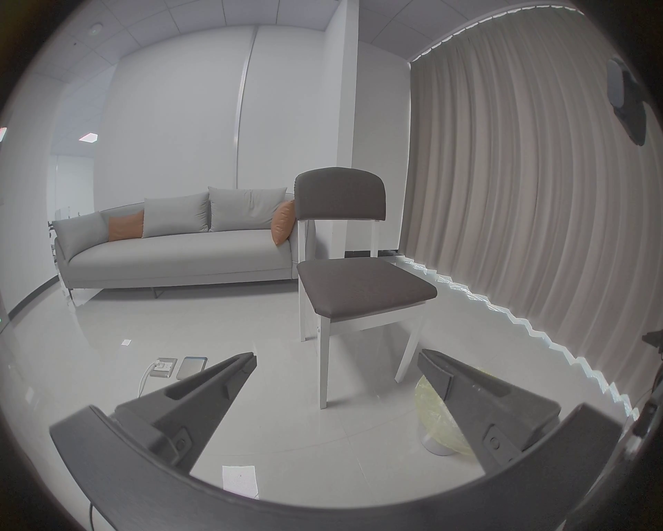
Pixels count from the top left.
(1) What's the range from the camera to the spot at 376,190? Answer in a sentence.
Solution: I'd estimate 70.5 centimetres.
(2) What's the range from the camera to the spot at 295,310? Answer in a sentence.
Solution: I'd estimate 112.3 centimetres.
(3) What's the range from the camera to the spot at 420,160? Answer in a sentence.
Solution: I'd estimate 183.8 centimetres.
(4) What's the range from the camera to the spot at 271,176? Answer in a sentence.
Solution: I'd estimate 165.9 centimetres.
(5) What's the range from the camera to the spot at 356,225? Answer in a sentence.
Solution: I'd estimate 211.2 centimetres.
(6) What's the range from the camera to the spot at 371,215? Answer in a sentence.
Solution: I'd estimate 72.4 centimetres.
(7) Could you estimate how far the spot at 343,281 is from the camera? Tell me briefly.
Solution: 51.6 centimetres or so.
